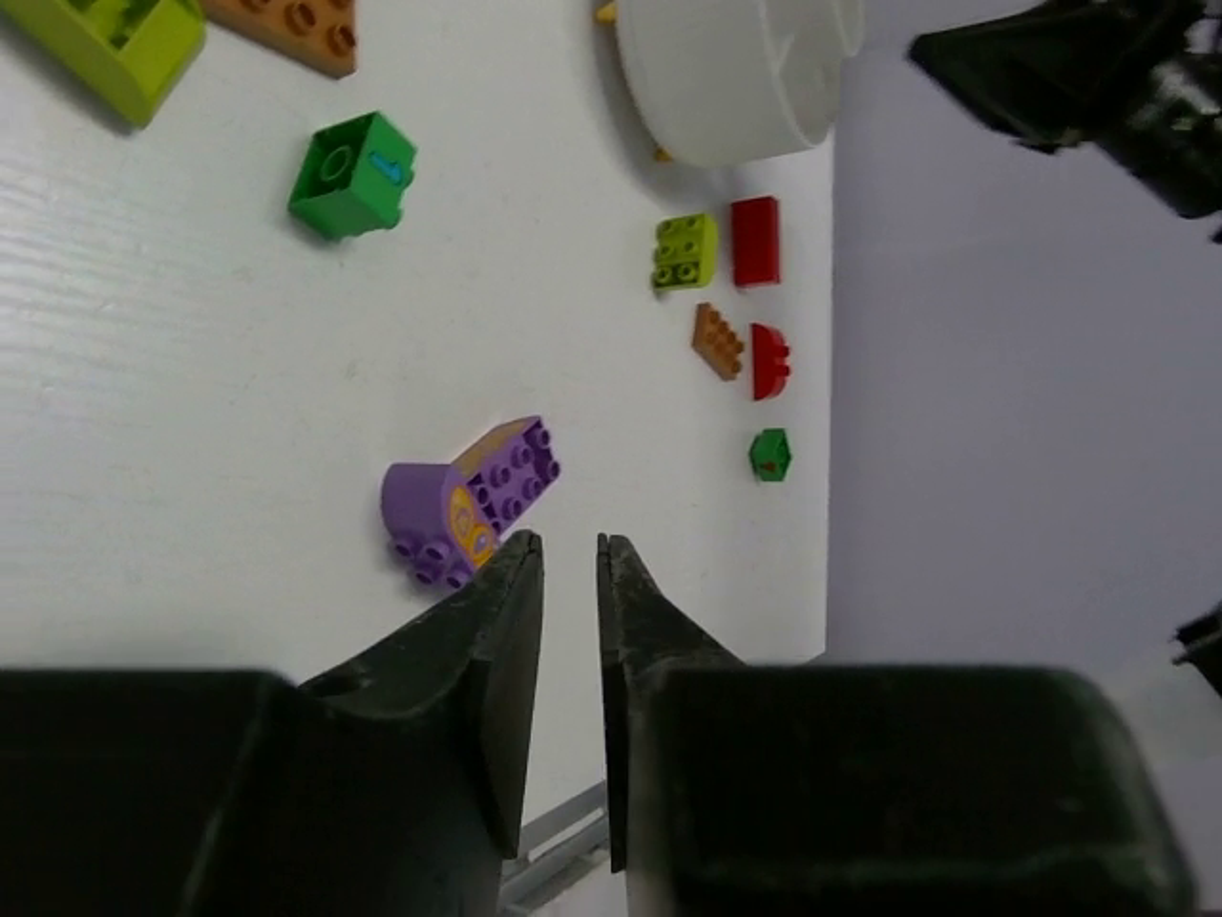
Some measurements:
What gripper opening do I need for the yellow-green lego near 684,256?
4 centimeters
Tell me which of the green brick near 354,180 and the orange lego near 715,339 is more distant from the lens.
the orange lego
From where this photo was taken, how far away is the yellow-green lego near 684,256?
46 centimeters
